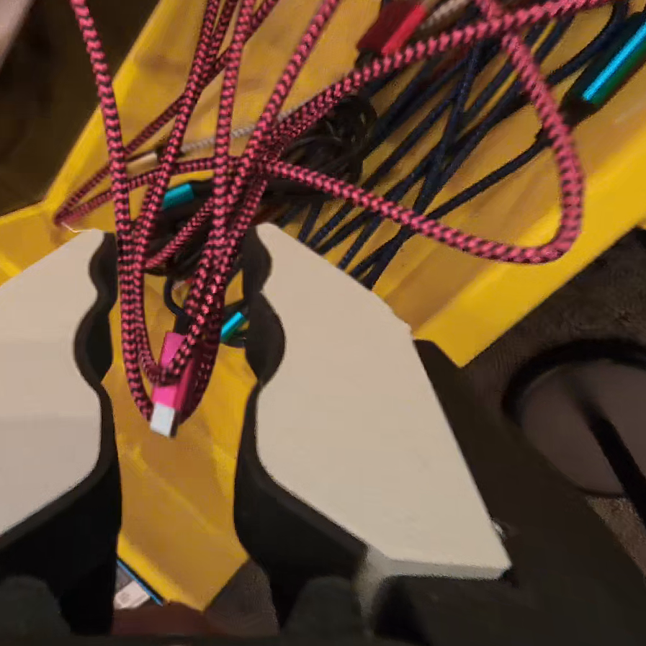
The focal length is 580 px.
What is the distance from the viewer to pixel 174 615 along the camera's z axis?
15.3 cm

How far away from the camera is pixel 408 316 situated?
19.2 cm

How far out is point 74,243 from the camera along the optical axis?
0.353 feet

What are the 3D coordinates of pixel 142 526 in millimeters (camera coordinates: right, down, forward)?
(-53, 57, 162)

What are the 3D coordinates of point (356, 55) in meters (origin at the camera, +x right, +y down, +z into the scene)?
(0.009, -0.089, 0.193)

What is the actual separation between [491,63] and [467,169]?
0.03 metres

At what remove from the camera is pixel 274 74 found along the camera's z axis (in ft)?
0.65

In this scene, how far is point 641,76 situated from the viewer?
0.17m

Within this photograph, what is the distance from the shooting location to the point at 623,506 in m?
1.05

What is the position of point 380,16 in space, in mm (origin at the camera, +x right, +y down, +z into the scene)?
(15, -95, 180)

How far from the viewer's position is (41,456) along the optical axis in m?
0.07

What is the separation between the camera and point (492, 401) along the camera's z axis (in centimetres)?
101.4

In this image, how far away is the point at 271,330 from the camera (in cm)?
9.8
